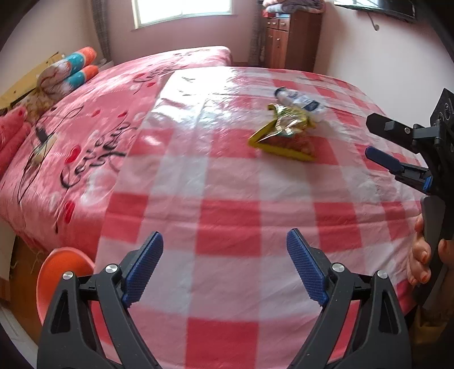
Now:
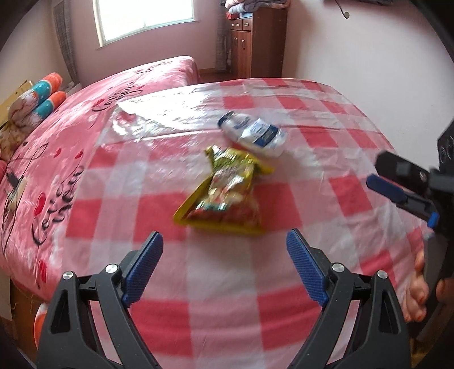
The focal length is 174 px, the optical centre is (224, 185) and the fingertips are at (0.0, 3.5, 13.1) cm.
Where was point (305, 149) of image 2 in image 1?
[337, 122]
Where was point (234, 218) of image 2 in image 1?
[296, 145]
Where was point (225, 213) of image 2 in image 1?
[289, 139]
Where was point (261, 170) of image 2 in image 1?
[309, 123]
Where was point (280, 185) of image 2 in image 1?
[320, 138]
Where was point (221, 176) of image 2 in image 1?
[284, 119]
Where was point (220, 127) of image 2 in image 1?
[276, 95]
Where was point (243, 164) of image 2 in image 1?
[300, 114]
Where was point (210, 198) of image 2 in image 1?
[278, 130]
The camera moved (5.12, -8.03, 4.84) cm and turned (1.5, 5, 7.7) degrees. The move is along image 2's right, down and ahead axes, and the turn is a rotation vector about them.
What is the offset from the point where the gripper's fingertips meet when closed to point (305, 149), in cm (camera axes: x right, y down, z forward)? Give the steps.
Same point in image 1: (337, 122)
Lens distortion: too large to triangulate
Depth by eye ≈ 22.3 cm
Right of the camera ≈ 11.4 cm
Down from the camera ≈ -5.1 cm
From the fingertips = (right, down, depth) - fingertips = (11.4, -5.1, 22.3) - (0.0, 3.5, 13.1) = (11.4, -8.6, 9.2) cm
Would the fingertips close on that exact spot? no
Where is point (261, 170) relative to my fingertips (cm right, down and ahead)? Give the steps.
Same point in image 1: (309, 123)
Lens distortion: too large to triangulate
Depth by eye ≈ 17.6 cm
Right of the camera = (x - centre x) × depth / focal length = (261 - 224) × 17.6 / 174 = 3.7 cm
Down from the camera = (y - centre y) × depth / focal length = (170 - 185) × 17.6 / 174 = -1.5 cm
From the fingertips = (right, down, depth) - fingertips = (3.7, -1.5, 17.6) - (0.0, 3.5, 13.1) = (3.7, -5.0, 4.5) cm
Would the fingertips close on that exact spot? no
